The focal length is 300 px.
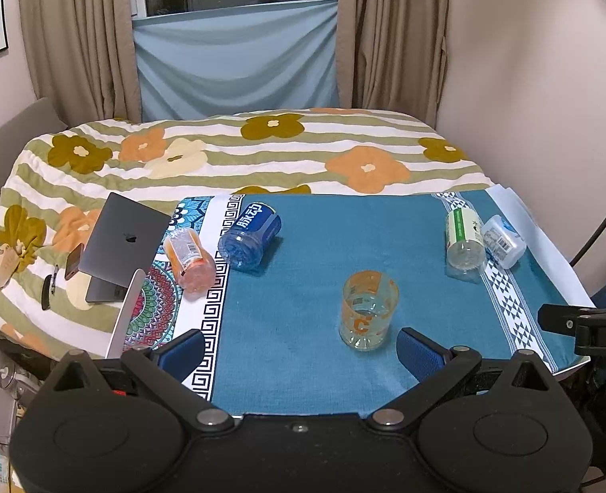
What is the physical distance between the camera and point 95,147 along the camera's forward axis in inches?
41.29

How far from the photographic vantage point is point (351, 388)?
0.989 feet

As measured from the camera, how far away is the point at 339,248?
45.2 cm

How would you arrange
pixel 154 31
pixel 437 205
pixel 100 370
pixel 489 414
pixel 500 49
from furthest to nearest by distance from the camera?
pixel 154 31 > pixel 500 49 > pixel 437 205 > pixel 100 370 > pixel 489 414

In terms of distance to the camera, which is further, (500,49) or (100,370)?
(500,49)

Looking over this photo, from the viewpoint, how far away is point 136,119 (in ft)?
4.543

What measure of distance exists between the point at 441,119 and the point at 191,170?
122.4 centimetres

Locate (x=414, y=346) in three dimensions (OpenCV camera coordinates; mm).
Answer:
(50, 44, 121)

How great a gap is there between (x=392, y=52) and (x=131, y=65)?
4.373 ft

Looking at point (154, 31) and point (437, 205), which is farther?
point (154, 31)

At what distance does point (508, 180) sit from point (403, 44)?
2.783 feet

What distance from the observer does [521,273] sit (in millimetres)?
407

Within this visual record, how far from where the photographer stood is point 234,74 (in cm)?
136.6

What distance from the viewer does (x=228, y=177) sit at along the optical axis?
92.8cm

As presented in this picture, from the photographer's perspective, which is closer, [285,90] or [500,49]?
[500,49]

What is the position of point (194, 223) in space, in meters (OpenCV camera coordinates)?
(-0.191, -0.042, 0.499)

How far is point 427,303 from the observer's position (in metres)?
0.380

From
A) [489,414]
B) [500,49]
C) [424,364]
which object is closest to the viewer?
[489,414]

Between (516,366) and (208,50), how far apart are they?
1.678 m

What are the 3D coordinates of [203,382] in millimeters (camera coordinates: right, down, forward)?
(-115, 155, 303)

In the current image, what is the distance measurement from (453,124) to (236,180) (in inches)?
41.74

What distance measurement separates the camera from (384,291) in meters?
0.299

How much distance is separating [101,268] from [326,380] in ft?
1.810
